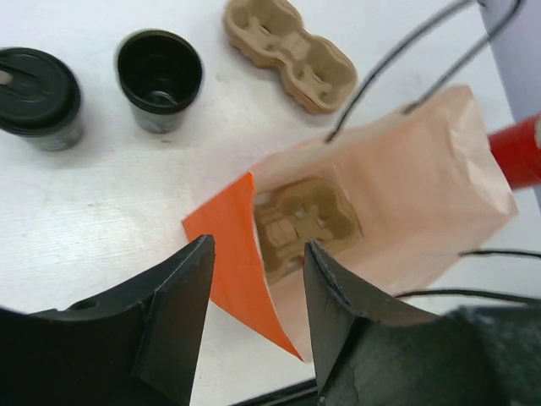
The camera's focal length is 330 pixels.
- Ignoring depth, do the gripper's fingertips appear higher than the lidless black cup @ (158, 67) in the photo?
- no
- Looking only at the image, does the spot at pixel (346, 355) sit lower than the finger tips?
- yes
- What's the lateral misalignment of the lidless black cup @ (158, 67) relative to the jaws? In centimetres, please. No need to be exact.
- 13 centimetres left
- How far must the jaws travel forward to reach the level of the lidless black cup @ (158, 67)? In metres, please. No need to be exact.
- roughly 0.30 metres
